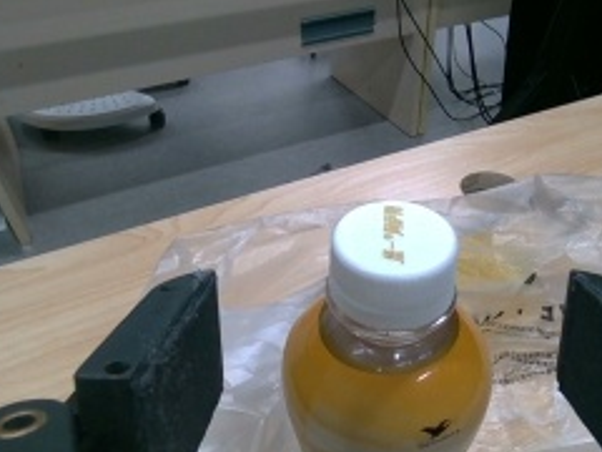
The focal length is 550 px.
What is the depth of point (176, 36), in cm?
122.4
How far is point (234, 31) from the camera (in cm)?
127.5
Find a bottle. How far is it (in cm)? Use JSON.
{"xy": [387, 382], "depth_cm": 13.2}
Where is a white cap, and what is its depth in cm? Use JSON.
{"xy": [390, 285], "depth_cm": 11.8}
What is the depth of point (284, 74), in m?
2.089
